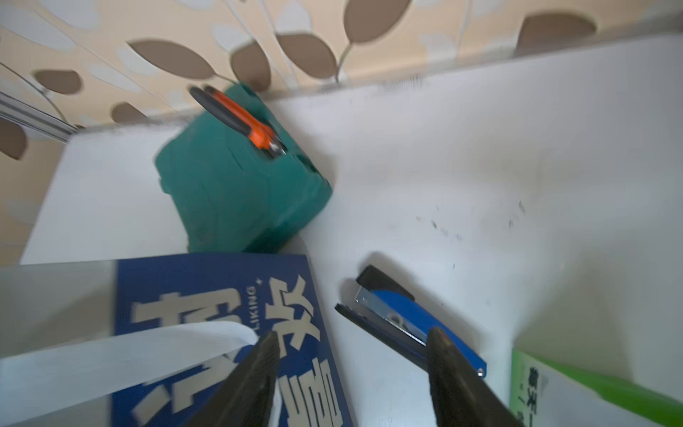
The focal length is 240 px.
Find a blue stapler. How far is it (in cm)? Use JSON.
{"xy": [385, 310], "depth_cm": 26.0}
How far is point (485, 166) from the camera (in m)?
0.306
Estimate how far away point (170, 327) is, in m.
0.160
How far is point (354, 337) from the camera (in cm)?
28.5
